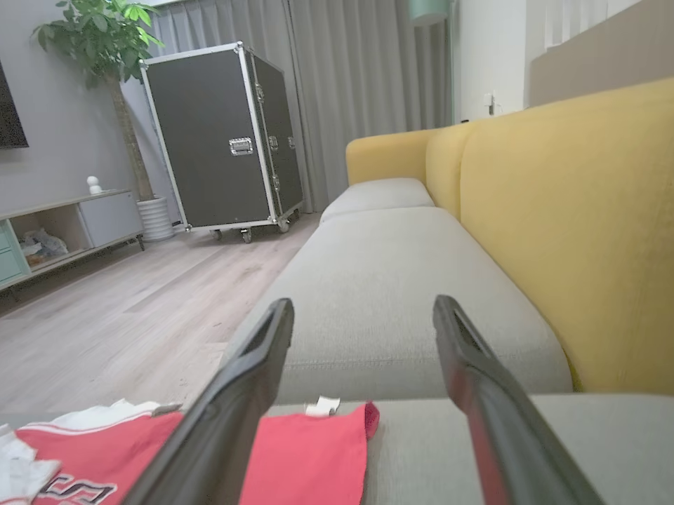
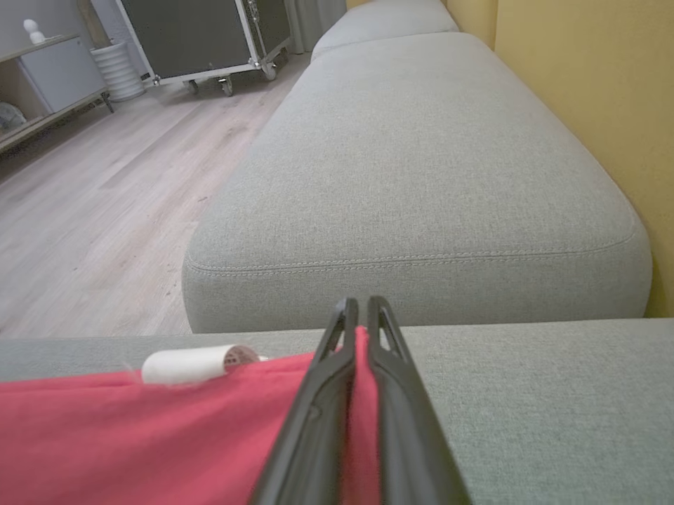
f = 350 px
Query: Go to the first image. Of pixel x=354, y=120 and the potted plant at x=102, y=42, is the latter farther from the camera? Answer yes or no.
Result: no
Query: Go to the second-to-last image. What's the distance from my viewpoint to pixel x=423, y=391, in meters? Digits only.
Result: 0.47
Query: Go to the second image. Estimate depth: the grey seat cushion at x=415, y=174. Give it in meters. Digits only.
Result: 0.43
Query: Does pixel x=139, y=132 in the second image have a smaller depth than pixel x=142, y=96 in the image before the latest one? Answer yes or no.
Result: yes
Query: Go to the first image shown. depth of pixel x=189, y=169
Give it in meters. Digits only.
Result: 2.59
